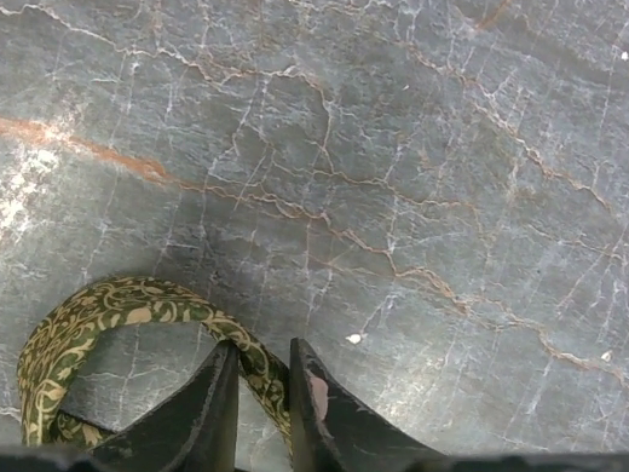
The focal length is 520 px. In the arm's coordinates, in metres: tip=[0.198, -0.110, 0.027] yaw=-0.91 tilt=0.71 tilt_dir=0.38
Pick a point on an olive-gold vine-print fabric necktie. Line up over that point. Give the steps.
Olive-gold vine-print fabric necktie: at (119, 301)
Spot straight below the gripper: (261, 353)
Error right in the image ≈ -0.038 m
Error up in the image ≈ 0.017 m
Image right, in the arm's axes = (cos(yaw), sin(yaw)) = (cos(-0.91), sin(-0.91)) = (0.614, -0.790)
Image up, in the arm's axes = (-sin(yaw), cos(yaw)) = (0.790, 0.614)
Move = error right · image right + error up · image up = -0.038 · (0.614, -0.790) + 0.017 · (0.790, 0.614) = (-0.010, 0.040) m
Goal = tip + move = (0.198, -0.110) + (-0.010, 0.040) = (0.188, -0.070) m
Length of the move = √((-0.010)² + 0.040²) = 0.041 m
Lined up before the move (within 0.02 m)? 0.041 ≥ 0.02, so no
